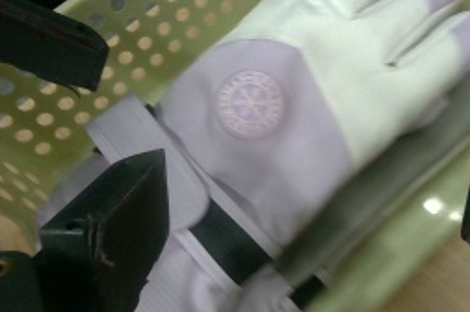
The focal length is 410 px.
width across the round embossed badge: 2.8 centimetres
